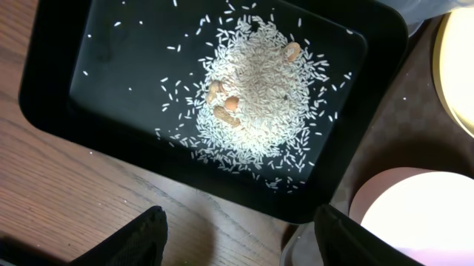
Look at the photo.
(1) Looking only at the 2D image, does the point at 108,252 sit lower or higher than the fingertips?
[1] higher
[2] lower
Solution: [2]
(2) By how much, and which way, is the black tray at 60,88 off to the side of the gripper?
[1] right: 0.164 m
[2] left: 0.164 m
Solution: [2]
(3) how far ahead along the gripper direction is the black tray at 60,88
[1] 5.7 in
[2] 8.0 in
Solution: [1]
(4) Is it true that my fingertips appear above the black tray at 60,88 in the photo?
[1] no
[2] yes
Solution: [1]
